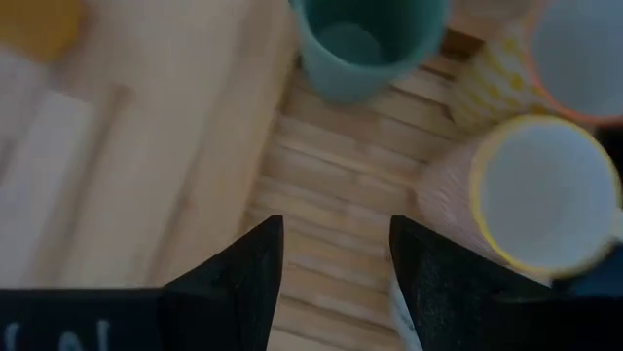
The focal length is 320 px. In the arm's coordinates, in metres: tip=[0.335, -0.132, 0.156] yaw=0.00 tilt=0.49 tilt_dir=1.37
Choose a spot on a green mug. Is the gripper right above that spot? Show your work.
Green mug: pixel (368, 44)
Where the gripper would land: (306, 224)
Error right in the image: about 0.053 m
Error up in the image: about 0.154 m
Image right, in the arm's axes = (cos(yaw), sin(yaw)) = (cos(0.00), sin(0.00)) = (1.000, 0.000)
Image up, in the arm's axes = (-sin(yaw), cos(yaw)) = (0.000, 1.000)
Move = error right * image right + error up * image up = 0.053 * (1.000, 0.000) + 0.154 * (0.000, 1.000) = (0.053, 0.154) m
Target = tip + move = (0.335, -0.132) + (0.053, 0.154) = (0.388, 0.022) m
Distance to move = sqrt(0.053^2 + 0.154^2) = 0.163 m
Lined up (within 0.02 m)? 0.163 >= 0.02, so no
